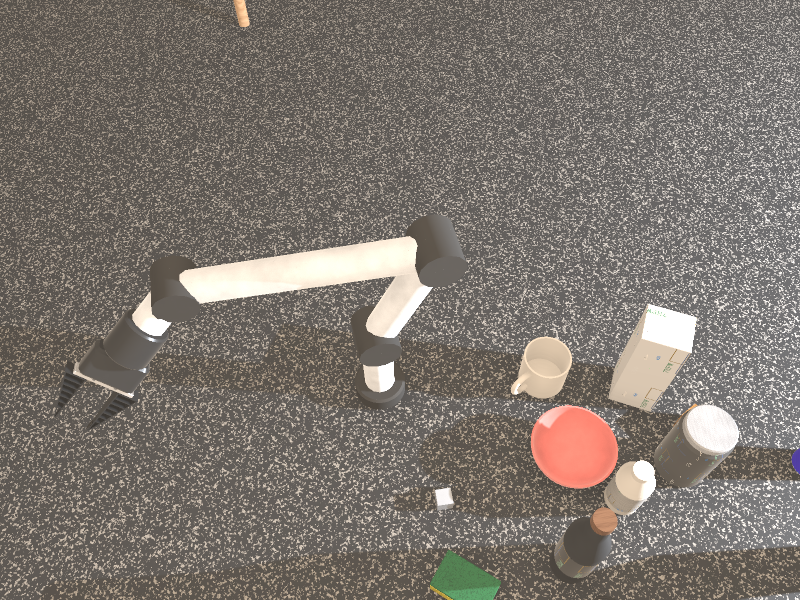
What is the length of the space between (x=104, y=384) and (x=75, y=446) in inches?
8.27

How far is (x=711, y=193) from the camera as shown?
1437 millimetres

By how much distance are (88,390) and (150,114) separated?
73.0 cm

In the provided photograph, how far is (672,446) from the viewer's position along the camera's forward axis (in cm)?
102.7

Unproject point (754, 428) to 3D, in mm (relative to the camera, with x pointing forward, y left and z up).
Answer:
(1140, -601, -218)

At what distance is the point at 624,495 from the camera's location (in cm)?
100.4

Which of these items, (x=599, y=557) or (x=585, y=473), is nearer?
(x=599, y=557)

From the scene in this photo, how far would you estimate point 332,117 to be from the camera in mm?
1591

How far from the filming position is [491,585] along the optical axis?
98.1 cm

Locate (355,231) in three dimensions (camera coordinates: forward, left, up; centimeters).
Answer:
(139.5, 9.2, 14.2)

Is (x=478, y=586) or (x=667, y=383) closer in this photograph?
(x=478, y=586)

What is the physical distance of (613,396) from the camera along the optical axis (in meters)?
1.162

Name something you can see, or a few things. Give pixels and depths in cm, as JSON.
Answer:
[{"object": "cube", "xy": [443, 499], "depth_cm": 105.6}, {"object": "bottle", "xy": [630, 487], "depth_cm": 98.8}]

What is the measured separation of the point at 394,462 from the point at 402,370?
159mm

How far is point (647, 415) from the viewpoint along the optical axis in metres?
1.156

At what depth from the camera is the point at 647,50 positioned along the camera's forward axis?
1711mm

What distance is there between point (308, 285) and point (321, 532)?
407 millimetres

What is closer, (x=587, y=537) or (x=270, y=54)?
(x=587, y=537)
